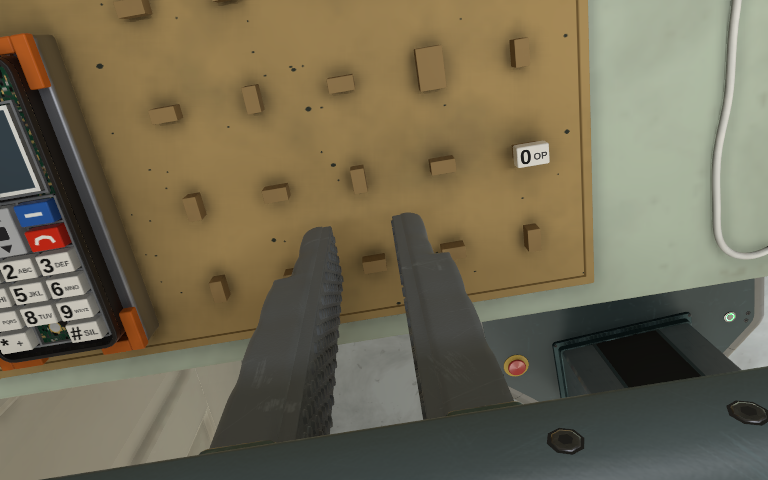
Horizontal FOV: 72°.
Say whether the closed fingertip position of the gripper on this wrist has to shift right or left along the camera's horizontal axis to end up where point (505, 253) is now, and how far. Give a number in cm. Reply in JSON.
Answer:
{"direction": "right", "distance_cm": 6.6}

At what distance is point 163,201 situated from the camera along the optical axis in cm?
24.1

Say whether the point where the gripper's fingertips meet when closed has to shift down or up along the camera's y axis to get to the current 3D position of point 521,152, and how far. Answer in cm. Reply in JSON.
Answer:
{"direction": "up", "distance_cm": 4.1}

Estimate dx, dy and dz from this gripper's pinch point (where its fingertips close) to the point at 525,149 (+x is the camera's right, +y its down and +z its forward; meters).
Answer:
(0.067, -0.042, 0.015)

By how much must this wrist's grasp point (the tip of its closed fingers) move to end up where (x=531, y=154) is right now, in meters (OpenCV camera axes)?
(0.070, -0.040, 0.016)

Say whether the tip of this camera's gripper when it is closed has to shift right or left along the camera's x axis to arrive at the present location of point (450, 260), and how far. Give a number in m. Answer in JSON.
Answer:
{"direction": "right", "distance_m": 0.026}

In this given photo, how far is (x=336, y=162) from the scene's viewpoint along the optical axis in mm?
238

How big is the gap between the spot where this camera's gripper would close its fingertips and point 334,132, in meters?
0.059

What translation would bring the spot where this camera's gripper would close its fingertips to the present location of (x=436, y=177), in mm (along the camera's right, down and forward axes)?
(31, -32, 33)

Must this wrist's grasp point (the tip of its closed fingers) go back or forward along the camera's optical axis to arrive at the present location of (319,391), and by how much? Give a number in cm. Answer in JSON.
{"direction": "back", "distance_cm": 8.5}

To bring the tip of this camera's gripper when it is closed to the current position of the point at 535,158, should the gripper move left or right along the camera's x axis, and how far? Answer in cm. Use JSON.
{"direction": "right", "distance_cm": 7.2}

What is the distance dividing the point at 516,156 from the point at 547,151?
13mm

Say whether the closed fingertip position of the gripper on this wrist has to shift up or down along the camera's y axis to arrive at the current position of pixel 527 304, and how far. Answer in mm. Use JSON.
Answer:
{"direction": "down", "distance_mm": 30}

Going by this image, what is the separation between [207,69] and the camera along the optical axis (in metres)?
0.222

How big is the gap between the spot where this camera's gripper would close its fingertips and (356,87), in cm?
7.2

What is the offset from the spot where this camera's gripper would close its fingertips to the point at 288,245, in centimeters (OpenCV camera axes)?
(-3.9, -0.1, 4.3)

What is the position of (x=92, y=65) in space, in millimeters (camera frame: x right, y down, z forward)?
(-122, -73, 220)

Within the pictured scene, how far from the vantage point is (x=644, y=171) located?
9.76 inches
